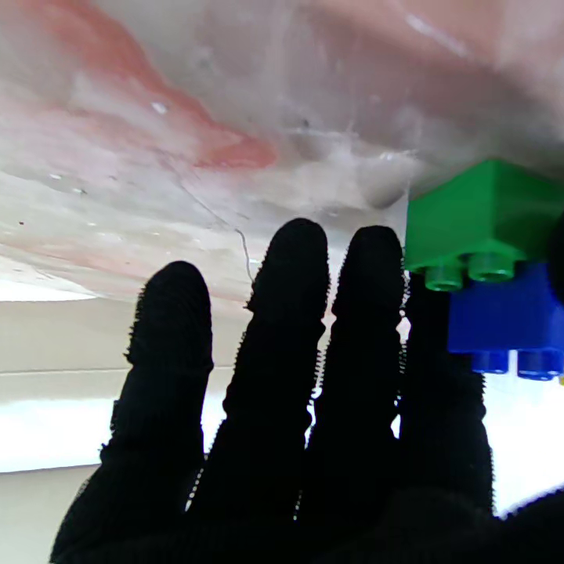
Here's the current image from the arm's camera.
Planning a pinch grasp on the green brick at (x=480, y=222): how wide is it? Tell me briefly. 2.3 cm wide.
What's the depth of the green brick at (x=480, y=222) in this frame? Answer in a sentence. The camera is 8.8 cm from the green brick at (x=480, y=222).
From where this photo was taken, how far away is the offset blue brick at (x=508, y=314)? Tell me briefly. About 9.6 cm from the camera.
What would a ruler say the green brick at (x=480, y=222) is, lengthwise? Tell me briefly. Roughly 3.8 cm.
